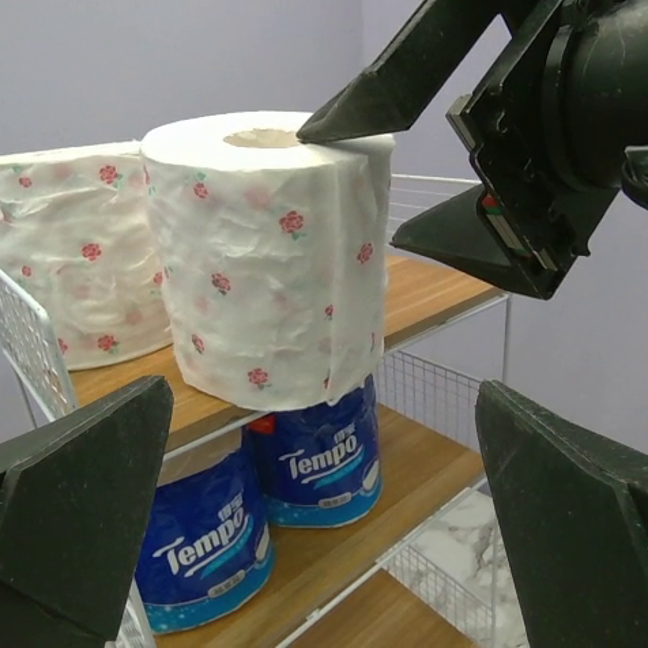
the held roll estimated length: 146 mm
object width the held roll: 98 mm
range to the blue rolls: 366 mm
